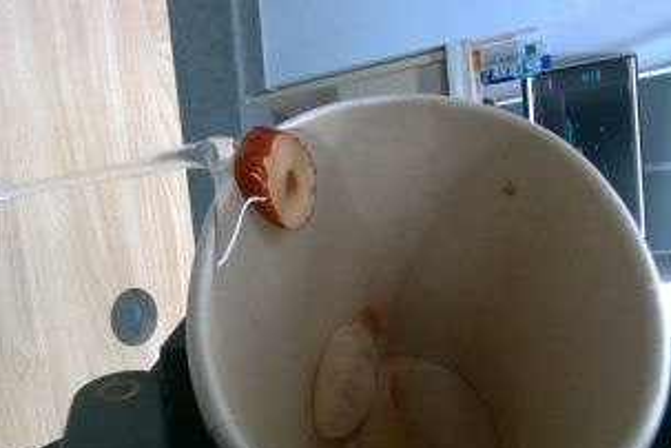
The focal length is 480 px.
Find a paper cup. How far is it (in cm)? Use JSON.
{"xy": [470, 233], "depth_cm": 11.9}
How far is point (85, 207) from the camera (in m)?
0.374
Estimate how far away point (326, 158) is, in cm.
9.8
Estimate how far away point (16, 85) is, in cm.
33.0
